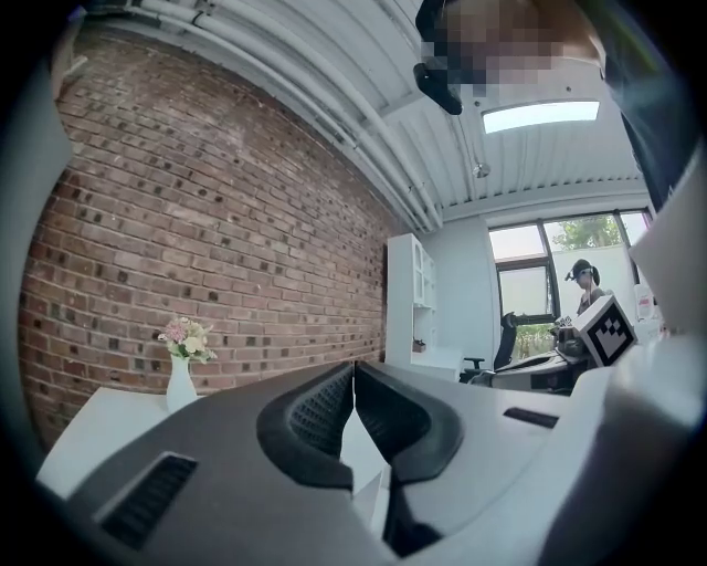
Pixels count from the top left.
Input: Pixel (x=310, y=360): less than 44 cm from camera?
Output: no
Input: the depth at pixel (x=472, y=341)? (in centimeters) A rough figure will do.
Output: I'd estimate 199 cm.
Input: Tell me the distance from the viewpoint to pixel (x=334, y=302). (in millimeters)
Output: I'd say 1130 mm.
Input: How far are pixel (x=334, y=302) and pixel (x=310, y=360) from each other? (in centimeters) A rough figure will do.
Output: roughly 41 cm
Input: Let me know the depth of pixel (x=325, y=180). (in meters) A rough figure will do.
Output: Its depth is about 1.17 m.
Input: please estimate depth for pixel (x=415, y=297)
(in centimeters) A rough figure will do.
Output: It's 146 cm away.
